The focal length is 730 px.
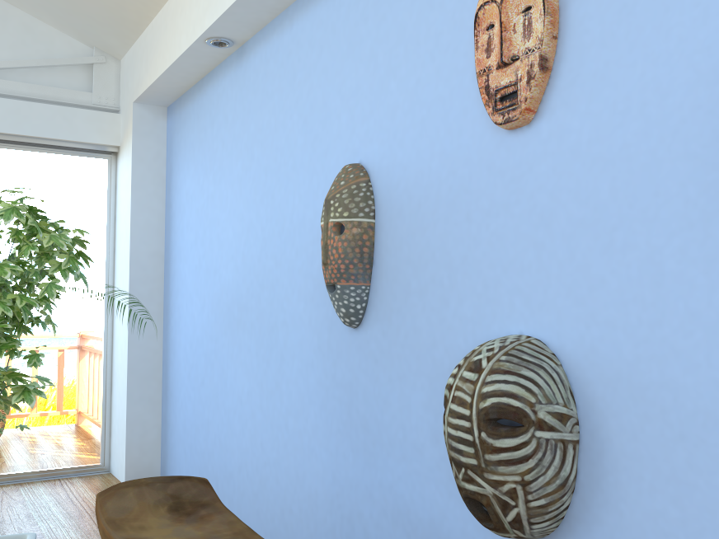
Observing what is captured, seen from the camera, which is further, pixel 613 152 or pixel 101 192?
pixel 101 192

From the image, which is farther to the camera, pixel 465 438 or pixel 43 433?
pixel 43 433

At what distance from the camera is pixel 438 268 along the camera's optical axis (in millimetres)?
1998

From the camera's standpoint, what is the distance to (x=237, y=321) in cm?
329

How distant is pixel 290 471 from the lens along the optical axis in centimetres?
277

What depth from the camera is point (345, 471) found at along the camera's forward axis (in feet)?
7.91

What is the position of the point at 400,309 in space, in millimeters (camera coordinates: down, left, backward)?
(118, -120, -2155)

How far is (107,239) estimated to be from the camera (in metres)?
4.58

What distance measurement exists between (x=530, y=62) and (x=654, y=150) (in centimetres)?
39

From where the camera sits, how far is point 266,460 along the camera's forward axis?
117 inches

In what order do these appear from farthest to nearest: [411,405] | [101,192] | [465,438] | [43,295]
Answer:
[101,192]
[43,295]
[411,405]
[465,438]

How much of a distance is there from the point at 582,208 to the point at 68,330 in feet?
12.1

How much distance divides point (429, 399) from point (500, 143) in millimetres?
720

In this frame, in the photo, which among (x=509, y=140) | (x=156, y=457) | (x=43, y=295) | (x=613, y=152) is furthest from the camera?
(x=156, y=457)

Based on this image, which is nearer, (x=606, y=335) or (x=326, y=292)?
(x=606, y=335)

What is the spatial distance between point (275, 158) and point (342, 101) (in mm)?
568

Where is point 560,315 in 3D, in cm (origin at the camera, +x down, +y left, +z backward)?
(10, -44, -160)

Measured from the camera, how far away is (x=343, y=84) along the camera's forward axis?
2.50 metres

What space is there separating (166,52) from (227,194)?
2.81ft

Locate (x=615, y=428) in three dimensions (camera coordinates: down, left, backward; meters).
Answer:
(0.32, -0.52, -1.47)

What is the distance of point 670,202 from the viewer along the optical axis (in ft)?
4.49

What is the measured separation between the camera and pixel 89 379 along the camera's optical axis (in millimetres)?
4505

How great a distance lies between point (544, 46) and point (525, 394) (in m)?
0.77
